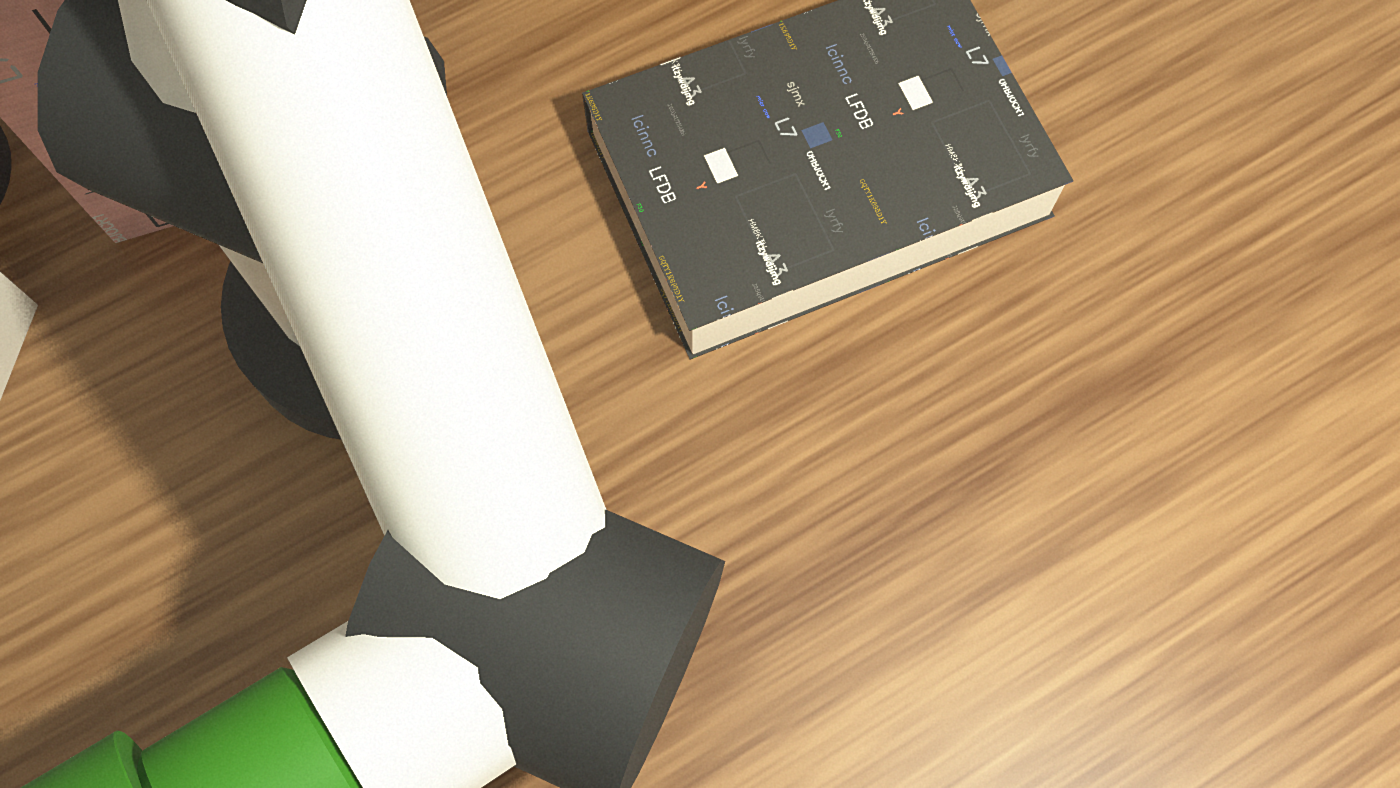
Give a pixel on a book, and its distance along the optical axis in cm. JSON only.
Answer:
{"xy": [820, 160], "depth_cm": 59.0}

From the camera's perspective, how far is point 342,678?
0.396 m

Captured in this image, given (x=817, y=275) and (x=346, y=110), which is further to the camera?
(x=817, y=275)

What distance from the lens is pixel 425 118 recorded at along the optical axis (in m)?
0.375

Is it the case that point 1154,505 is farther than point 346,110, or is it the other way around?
point 1154,505

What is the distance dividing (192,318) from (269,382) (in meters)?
0.073

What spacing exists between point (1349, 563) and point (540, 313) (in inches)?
13.91

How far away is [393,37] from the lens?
0.368m

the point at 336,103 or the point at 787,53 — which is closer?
the point at 336,103

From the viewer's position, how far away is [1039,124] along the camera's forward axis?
1.954ft

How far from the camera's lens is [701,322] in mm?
565

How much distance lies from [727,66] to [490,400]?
0.270 metres

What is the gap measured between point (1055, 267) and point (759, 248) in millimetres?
137

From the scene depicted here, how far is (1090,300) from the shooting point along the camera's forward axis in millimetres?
605

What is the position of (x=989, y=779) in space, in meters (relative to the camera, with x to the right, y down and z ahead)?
(0.113, 0.150, 0.538)

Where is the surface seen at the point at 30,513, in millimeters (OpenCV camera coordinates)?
(-277, 49, 572)

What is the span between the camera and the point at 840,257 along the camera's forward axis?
1.885ft

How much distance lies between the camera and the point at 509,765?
41.9 cm
